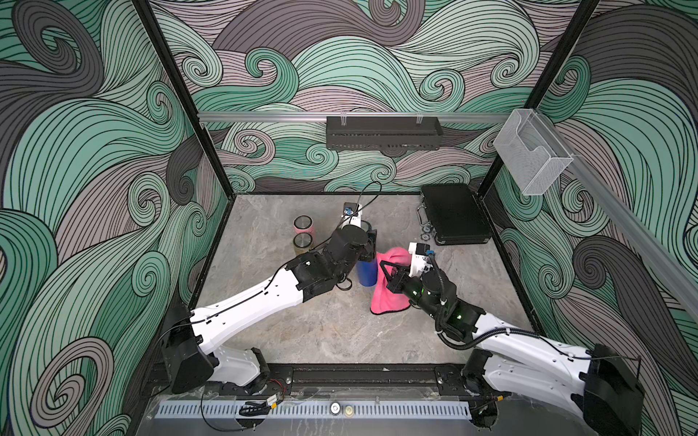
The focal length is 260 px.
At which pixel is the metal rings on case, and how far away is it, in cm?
(424, 217), 114.8 cm
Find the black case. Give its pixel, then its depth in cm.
(453, 223), 107.0 cm
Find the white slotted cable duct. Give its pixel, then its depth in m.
(411, 410), 0.708 m
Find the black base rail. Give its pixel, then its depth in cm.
(281, 379), 74.5 cm
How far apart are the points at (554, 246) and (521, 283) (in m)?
0.21
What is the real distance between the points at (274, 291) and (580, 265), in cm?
86.0
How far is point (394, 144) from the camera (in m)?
0.93
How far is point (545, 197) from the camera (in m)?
0.89
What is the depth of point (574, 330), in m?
0.78
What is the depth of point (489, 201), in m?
1.20
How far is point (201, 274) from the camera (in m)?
1.02
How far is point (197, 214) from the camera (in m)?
1.02
